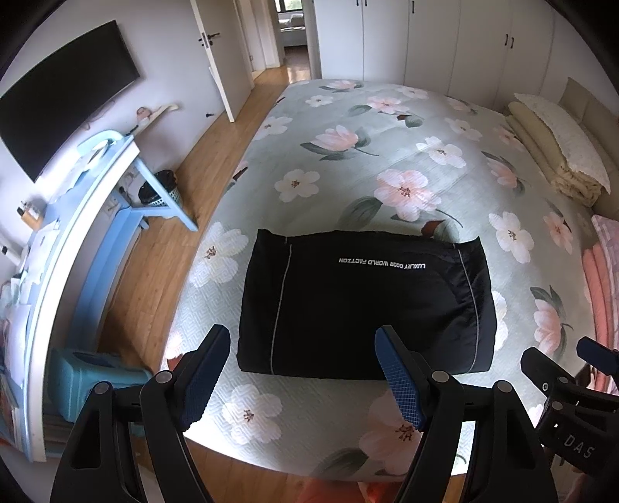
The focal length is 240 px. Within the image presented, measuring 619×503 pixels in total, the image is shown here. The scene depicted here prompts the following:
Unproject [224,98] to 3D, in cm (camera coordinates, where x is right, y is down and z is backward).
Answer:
(-76.6, -156.7, -177.2)

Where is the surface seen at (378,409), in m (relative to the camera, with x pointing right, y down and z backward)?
(0.144, 0.287, -0.386)

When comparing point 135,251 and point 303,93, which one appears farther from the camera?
point 135,251

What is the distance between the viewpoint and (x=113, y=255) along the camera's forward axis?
3.520ft

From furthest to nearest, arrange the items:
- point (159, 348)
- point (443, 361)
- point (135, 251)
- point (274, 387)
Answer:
point (135, 251)
point (159, 348)
point (274, 387)
point (443, 361)

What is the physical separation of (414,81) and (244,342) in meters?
2.265

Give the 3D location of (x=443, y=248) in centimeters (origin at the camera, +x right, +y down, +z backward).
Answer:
(30.2, -3.2, -45.2)

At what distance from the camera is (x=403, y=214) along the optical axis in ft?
1.945

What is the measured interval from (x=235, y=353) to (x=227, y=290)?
0.151 metres

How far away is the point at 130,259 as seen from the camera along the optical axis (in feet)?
4.270

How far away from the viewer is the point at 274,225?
61.2cm

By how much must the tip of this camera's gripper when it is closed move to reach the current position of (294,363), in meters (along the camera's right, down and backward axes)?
(-0.017, 0.138, -0.251)

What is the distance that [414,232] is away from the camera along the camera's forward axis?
56.4cm

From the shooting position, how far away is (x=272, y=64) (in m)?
2.933

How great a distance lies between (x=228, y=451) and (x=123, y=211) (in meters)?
1.498

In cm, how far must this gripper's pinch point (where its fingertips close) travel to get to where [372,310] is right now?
29.7

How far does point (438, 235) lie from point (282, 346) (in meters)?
0.475

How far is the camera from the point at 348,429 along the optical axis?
1.228 feet

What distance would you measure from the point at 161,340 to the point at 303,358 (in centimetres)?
102.1

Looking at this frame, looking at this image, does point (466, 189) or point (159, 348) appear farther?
point (159, 348)

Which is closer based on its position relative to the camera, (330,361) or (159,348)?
(330,361)

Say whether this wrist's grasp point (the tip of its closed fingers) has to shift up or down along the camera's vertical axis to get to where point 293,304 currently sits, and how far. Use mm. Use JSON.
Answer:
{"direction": "down", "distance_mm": 42}

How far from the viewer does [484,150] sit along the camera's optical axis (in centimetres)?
72.8

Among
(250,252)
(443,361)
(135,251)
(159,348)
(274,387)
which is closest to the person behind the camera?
(443,361)

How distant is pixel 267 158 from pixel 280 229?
0.322 m

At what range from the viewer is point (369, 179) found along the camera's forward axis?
66.3 cm

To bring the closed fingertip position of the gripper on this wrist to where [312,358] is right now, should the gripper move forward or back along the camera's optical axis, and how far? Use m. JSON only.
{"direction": "forward", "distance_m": 0.251}
